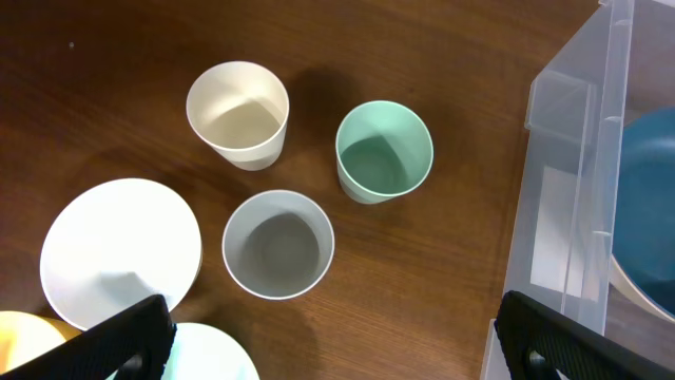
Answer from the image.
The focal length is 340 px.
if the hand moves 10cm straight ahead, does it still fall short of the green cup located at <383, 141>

Yes

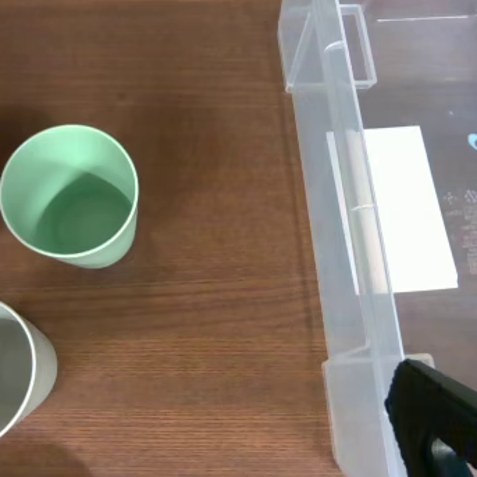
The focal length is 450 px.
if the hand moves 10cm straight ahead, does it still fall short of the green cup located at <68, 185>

Yes

